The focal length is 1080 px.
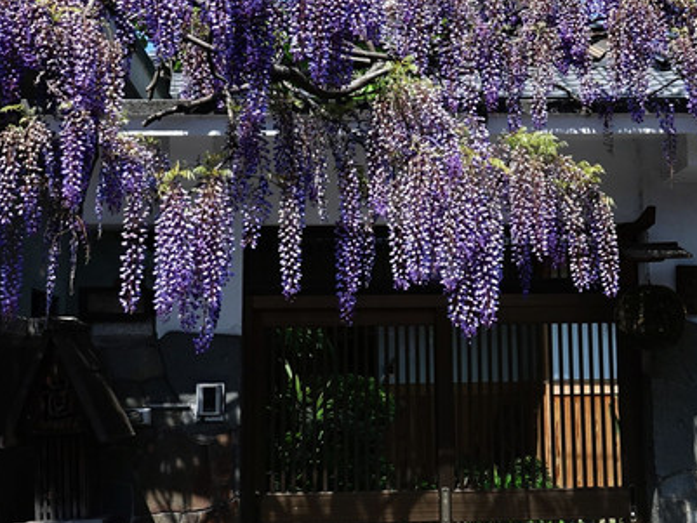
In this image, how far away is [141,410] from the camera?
570 cm

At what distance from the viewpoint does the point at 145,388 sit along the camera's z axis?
5.73 metres

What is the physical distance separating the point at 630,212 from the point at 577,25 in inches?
49.8

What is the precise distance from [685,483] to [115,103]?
11.5 feet

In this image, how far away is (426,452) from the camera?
19.4ft

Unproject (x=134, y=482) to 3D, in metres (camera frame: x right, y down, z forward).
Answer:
(-1.08, 1.12, 5.69)

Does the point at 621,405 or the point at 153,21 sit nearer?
the point at 153,21

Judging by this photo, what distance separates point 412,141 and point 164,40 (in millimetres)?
1169

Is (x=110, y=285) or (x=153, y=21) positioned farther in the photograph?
(x=110, y=285)

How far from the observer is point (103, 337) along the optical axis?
5.74 m

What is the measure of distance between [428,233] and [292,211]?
69 centimetres

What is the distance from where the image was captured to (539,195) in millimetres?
4805

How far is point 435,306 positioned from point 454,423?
2.08 ft

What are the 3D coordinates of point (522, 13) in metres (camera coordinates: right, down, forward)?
(0.86, -1.22, 5.18)

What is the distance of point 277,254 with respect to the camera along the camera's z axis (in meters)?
5.99

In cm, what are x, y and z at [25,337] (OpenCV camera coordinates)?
(-157, 36, 544)

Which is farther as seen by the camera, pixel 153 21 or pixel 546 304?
pixel 546 304

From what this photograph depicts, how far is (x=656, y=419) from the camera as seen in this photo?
572cm

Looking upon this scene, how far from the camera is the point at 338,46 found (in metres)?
4.81

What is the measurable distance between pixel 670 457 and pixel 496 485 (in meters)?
0.94

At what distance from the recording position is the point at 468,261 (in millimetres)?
4792
